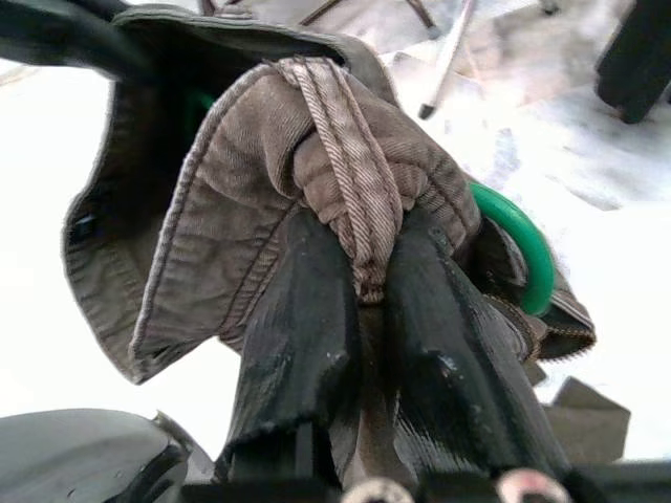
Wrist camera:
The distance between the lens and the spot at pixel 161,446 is 38 cm.
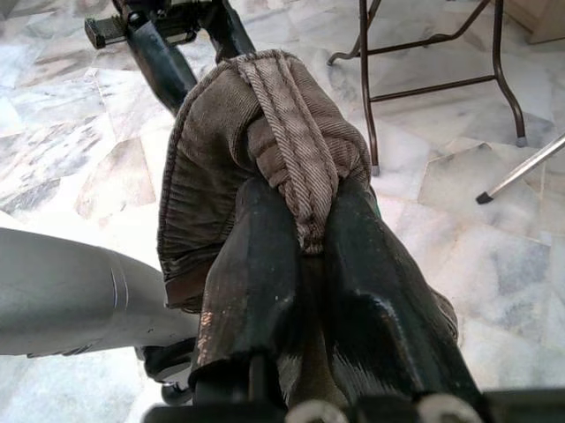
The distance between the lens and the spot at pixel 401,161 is 105 cm.
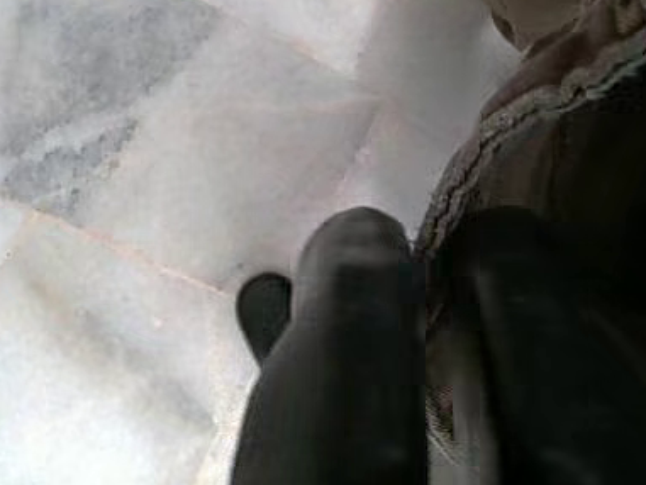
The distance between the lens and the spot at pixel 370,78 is 68 cm.
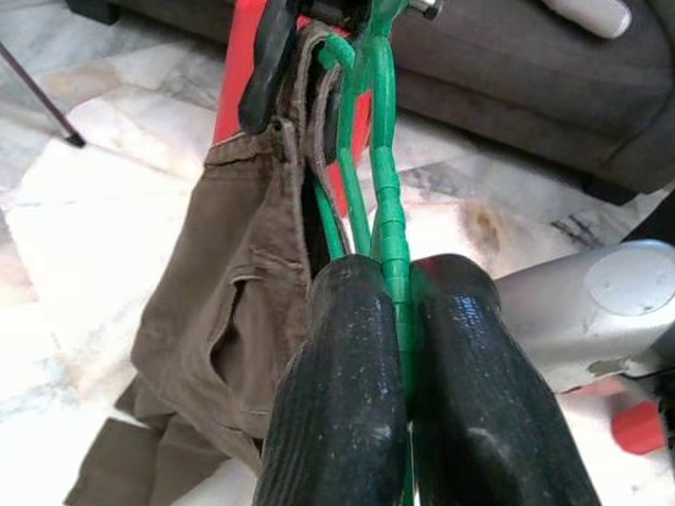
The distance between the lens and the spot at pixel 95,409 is 79 cm.
